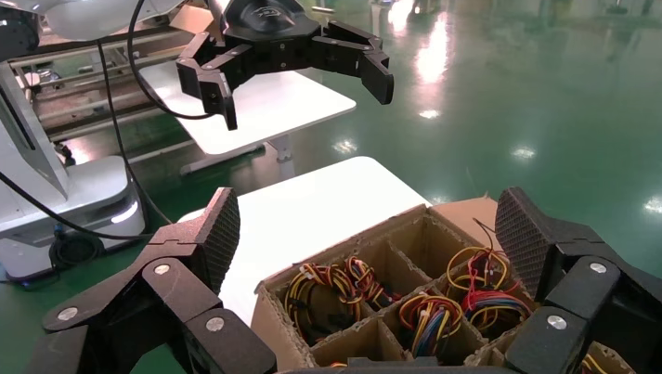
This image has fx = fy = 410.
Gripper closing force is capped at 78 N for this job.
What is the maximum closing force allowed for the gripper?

The gripper's closing force may be at most 78 N.

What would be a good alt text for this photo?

A robot's gripper reaches toward a divided cardboard box holding bundles of colourful wires, with another gripper in view behind.

How far off is the box at column 288, row 331 from whoever took this picture (cm)? Roughly is fine. Say it as you would aloud.

forty-two centimetres

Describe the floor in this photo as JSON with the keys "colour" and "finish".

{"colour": "green", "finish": "shiny"}

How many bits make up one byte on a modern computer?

Eight bits

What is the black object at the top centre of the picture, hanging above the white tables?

It is a robotic gripper with two jointed fingers.

